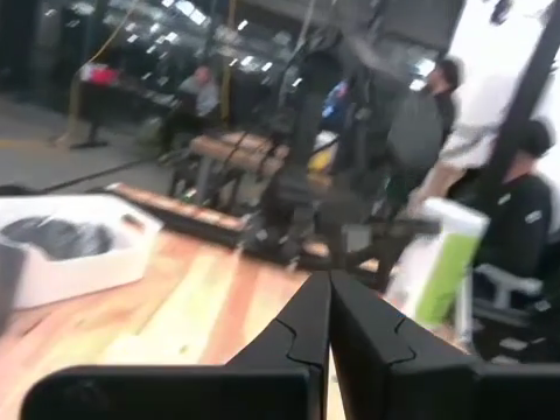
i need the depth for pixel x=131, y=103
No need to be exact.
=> Its depth is about 402 cm.
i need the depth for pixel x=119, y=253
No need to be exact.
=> Its depth is about 51 cm.
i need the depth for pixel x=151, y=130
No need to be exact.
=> Its depth is about 403 cm.
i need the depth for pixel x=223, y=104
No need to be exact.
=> Its depth is about 393 cm.
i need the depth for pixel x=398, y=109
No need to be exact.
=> Its depth is about 42 cm.
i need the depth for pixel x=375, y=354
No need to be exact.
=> Its depth is about 6 cm.
